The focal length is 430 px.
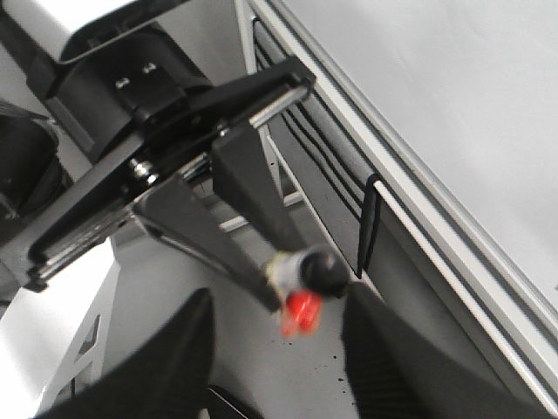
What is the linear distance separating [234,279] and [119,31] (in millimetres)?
103

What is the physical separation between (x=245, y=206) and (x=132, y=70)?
69 mm

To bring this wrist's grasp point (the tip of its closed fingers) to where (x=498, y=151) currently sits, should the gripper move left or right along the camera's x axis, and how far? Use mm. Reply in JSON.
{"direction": "right", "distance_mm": 149}

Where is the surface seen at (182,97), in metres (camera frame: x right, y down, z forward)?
(-0.039, -0.040, 0.165)

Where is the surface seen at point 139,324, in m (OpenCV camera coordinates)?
(-0.401, 0.348, 1.208)

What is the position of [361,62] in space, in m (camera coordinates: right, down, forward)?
(0.079, -0.138, 0.430)

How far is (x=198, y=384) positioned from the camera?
9.6cm

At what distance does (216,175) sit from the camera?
0.181 m

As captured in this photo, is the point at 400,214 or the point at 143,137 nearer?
the point at 143,137

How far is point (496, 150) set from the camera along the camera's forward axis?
299 mm

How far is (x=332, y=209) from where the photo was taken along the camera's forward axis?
0.717 m

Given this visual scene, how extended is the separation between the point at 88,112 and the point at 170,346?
12.2 centimetres

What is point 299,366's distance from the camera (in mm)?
1102

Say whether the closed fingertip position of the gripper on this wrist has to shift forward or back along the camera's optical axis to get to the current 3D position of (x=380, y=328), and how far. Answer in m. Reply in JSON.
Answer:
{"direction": "back", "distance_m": 0.030}

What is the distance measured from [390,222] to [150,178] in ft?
1.402

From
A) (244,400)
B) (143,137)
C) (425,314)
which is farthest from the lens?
(244,400)

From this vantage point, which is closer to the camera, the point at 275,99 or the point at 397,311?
the point at 275,99

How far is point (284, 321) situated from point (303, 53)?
0.476 m

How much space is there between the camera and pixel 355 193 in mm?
585

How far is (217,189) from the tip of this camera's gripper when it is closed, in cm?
7.9

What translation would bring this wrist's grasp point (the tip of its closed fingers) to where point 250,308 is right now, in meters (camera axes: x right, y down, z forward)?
(-0.091, 0.274, 1.092)

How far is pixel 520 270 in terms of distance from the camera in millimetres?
327

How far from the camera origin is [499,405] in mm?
62

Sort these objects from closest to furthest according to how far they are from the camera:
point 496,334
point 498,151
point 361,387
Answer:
point 361,387 < point 498,151 < point 496,334

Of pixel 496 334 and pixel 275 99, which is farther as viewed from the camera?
pixel 496 334

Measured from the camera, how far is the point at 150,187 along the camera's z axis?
0.174m

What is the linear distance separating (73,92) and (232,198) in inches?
3.01
